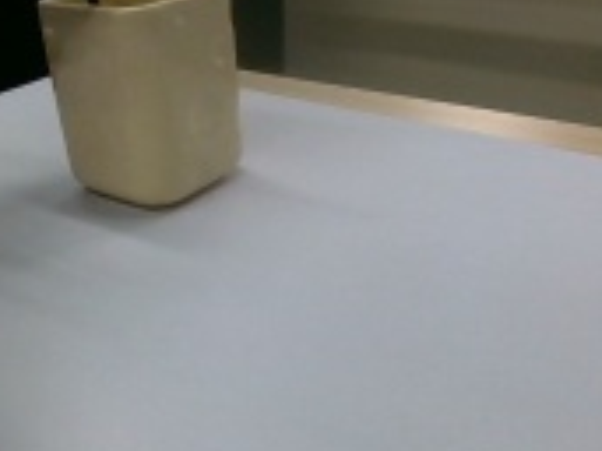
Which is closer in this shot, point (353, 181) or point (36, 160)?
point (353, 181)

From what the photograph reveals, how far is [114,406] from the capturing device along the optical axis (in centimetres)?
27.6

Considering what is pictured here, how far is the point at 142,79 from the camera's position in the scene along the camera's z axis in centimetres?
38.7

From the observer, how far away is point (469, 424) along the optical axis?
0.855 feet

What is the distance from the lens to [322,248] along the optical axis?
14.86 inches

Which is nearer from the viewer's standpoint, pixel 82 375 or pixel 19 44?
pixel 82 375

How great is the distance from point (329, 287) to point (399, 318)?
0.040 metres

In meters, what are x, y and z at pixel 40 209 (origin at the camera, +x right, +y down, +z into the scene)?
(-0.150, -0.009, 0.435)

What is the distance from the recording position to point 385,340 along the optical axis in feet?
1.003

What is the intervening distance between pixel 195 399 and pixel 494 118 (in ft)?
1.254

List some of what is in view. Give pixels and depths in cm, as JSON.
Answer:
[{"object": "cup", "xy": [142, 89], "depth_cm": 38.9}]

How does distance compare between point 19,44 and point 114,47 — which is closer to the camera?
point 114,47

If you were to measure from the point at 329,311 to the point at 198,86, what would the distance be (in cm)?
15.5

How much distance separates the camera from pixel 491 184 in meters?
0.430

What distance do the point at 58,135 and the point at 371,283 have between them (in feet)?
0.998

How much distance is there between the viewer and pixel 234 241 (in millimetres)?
387

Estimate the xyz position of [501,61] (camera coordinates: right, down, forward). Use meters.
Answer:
(0.406, -0.331, 1.603)

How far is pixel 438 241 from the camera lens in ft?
1.235
